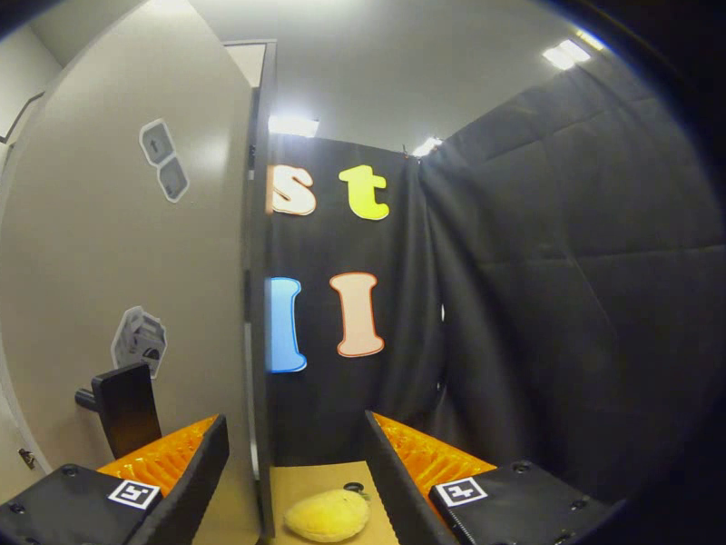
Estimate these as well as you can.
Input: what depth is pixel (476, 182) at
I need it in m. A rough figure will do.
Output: Close to 0.90 m.
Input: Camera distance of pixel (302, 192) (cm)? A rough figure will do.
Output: 96 cm.
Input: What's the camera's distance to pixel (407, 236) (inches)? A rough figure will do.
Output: Approximately 45 in.
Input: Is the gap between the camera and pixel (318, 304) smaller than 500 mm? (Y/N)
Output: N.
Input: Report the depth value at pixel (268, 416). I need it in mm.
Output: 291 mm or so.
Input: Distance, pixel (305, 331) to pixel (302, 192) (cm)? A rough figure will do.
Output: ~54 cm
